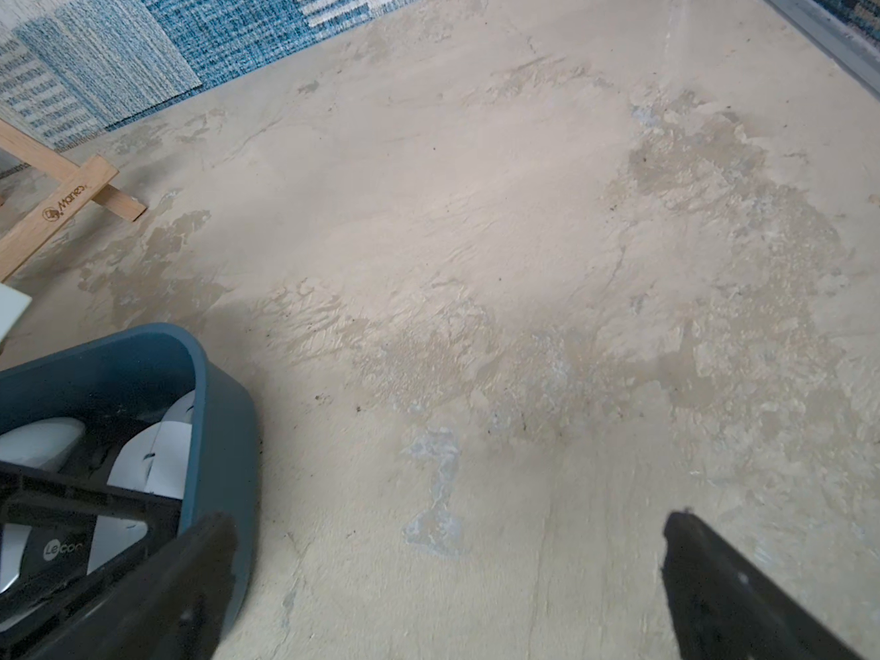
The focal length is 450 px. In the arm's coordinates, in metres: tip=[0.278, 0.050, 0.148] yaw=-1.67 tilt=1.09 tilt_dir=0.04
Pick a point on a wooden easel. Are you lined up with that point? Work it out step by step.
Wooden easel: at (83, 179)
Going straight down, the gripper lands at: (530, 583)
Offset right in the image ≈ -0.325 m
Offset up in the image ≈ 0.258 m
Image right, in the arm's axes = (cos(yaw), sin(yaw)) = (cos(-1.67), sin(-1.67)) = (-0.099, -0.995)
Image up, in the arm's axes = (-sin(yaw), cos(yaw)) = (0.995, -0.099)
Move = offset right × image right + offset up × image up = -0.325 × (-0.099, -0.995) + 0.258 × (0.995, -0.099) = (0.289, 0.298) m
Goal = tip + move = (0.278, 0.050) + (0.289, 0.298) = (0.567, 0.348) m
Distance to move = √(0.289² + 0.298²) = 0.415 m
Lined up (within 0.02 m)? 0.415 ≥ 0.02, so no
